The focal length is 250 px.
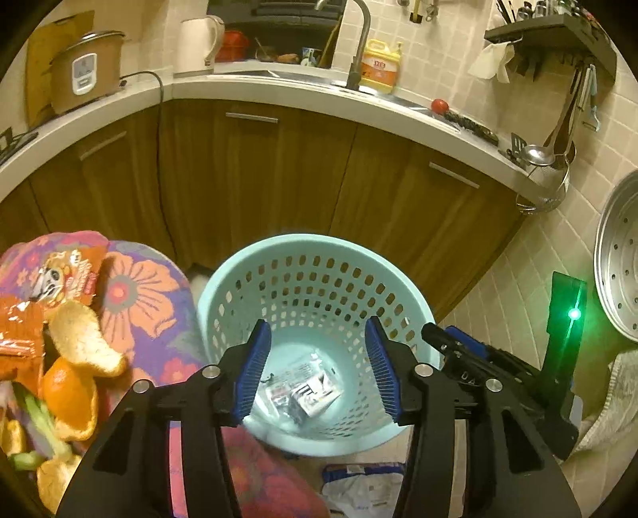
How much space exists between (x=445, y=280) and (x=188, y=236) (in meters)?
0.919

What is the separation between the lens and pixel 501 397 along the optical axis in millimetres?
55

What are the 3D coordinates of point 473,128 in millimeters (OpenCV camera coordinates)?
(532, -469, 625)

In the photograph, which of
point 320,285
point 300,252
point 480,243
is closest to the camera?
point 300,252

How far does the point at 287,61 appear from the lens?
2.677ft

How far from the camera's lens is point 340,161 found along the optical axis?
0.535m

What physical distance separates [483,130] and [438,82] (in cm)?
30.1

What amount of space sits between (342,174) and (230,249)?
49.3cm

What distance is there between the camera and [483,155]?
1.356 ft

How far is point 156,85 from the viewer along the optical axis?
40.4cm

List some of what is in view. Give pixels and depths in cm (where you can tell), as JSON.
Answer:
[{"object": "tomato", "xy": [439, 105], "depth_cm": 72.0}, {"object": "floral cloth", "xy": [135, 295], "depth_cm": 15.9}, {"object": "crumpled clear plastic wrapper", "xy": [307, 388]}, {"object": "rice cooker", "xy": [85, 71]}, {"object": "green light", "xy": [574, 314]}, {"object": "pale blue perforated trash basket", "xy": [239, 279], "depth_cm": 29.0}]

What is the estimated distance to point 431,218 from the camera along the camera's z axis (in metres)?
0.577

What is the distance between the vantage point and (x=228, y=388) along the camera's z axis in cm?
7.0

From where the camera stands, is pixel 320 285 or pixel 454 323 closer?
pixel 320 285

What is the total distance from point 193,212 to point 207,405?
82.6cm

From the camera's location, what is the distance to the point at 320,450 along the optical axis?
15.3cm

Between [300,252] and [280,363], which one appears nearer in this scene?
[300,252]

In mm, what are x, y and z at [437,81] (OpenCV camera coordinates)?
(489, -752, 712)
